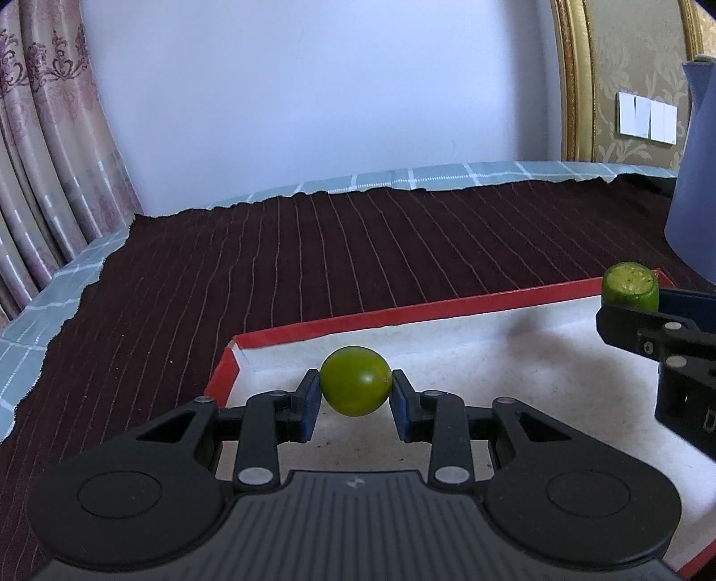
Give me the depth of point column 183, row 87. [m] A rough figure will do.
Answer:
About 0.67 meters
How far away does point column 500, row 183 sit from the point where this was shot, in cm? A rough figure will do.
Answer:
About 42 centimeters
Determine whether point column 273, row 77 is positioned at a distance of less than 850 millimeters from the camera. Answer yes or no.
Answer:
Yes
